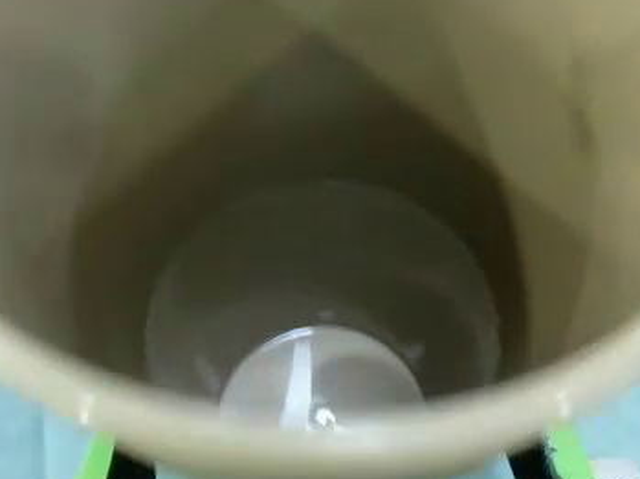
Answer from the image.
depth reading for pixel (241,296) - 154 mm.
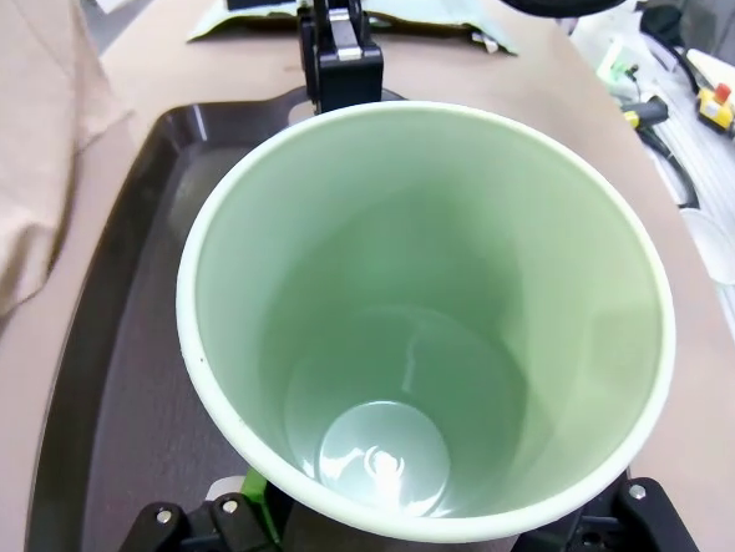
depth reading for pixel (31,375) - 212 mm.
